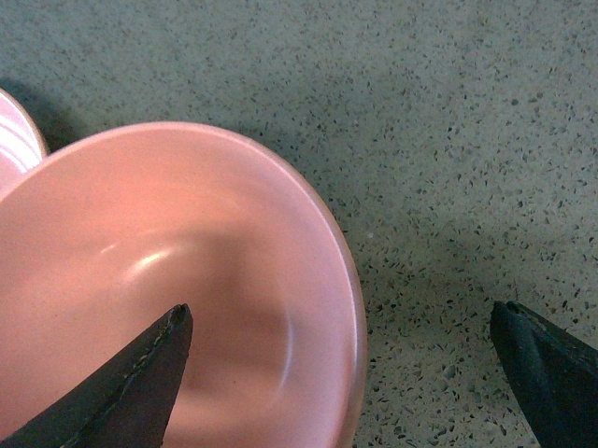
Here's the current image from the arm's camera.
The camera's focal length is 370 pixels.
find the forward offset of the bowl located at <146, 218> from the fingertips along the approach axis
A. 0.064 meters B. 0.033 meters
A
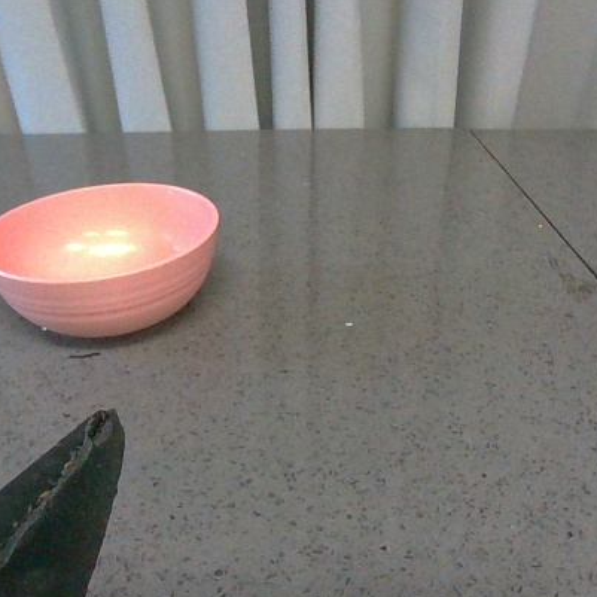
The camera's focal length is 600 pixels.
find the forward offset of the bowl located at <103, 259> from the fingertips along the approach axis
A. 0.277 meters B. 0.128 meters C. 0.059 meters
A
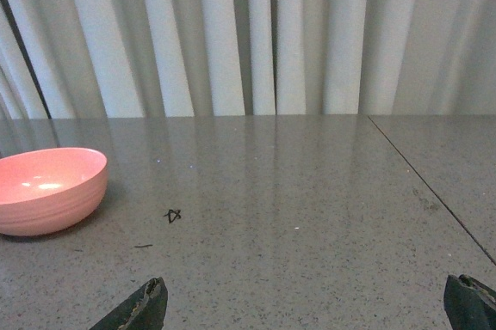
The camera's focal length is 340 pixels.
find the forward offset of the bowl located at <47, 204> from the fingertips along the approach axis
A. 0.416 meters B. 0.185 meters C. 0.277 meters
B
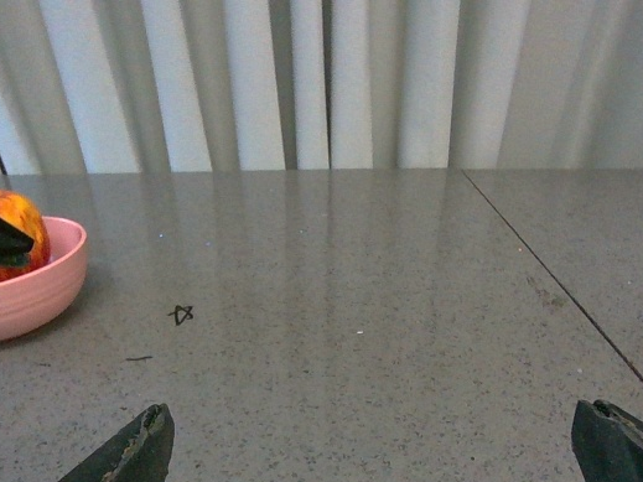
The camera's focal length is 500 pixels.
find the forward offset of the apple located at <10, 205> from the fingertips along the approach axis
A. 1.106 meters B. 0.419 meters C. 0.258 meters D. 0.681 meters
C
